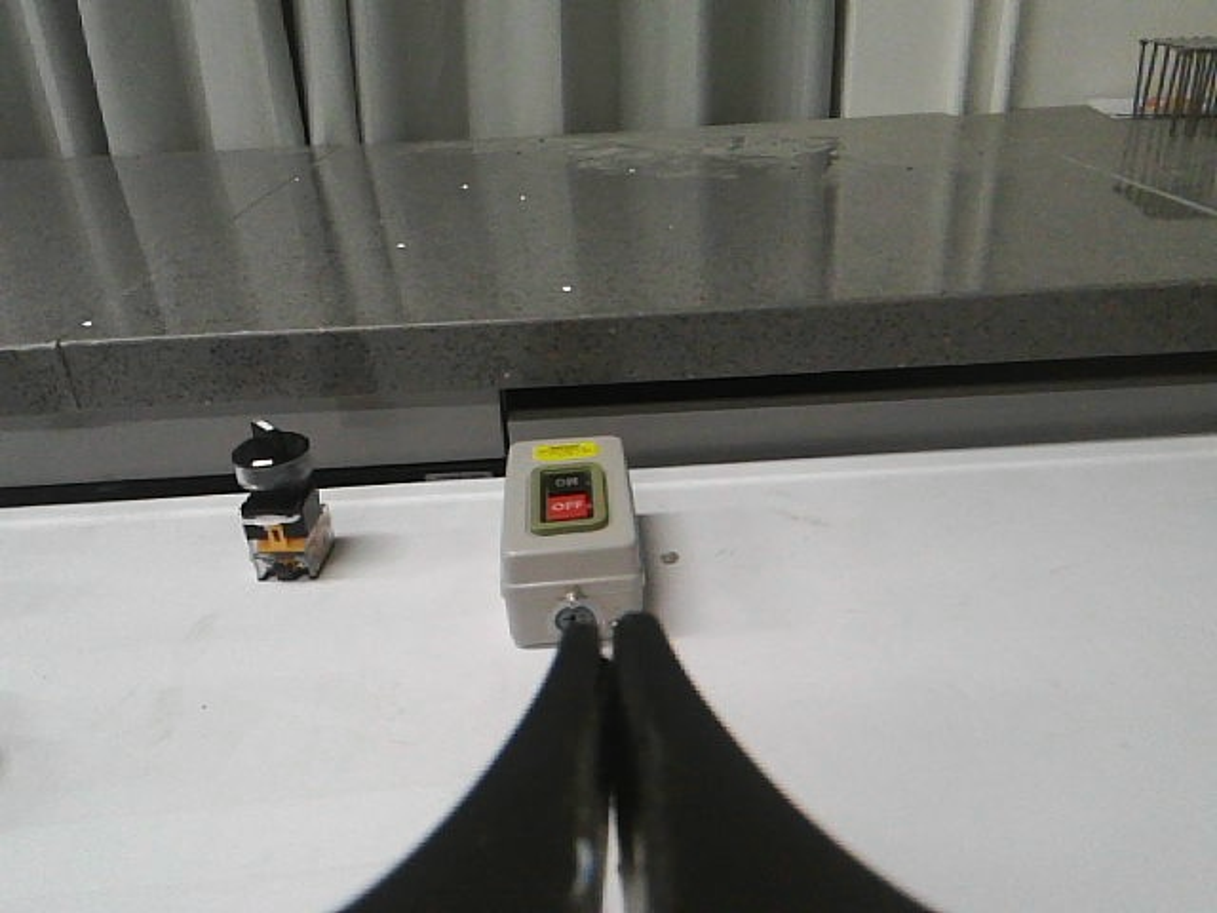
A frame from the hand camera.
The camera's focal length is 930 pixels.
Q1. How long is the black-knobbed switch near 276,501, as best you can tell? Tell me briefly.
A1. 7.7 cm.

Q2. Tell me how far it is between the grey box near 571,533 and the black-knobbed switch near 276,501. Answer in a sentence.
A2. I'd say 14.4 cm.

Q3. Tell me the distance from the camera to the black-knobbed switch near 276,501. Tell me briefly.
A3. Somewhere near 43.2 cm.

